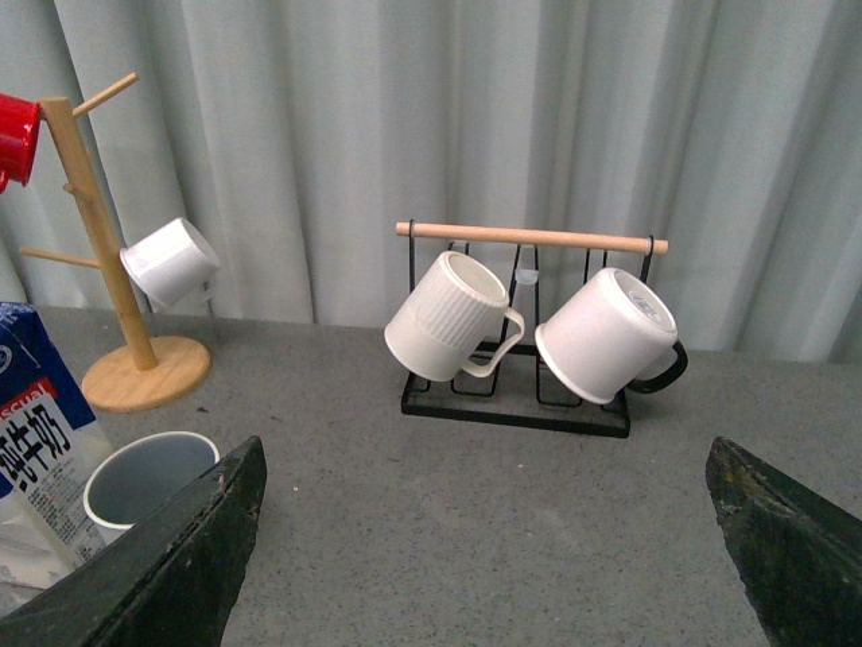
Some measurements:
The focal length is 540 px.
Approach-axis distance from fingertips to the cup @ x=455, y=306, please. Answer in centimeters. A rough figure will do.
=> approximately 33 cm
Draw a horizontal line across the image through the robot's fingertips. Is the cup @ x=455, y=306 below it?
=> no
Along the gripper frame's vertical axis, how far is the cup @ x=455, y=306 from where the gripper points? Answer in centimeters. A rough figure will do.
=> down by 14 cm
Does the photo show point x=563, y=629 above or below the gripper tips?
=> below
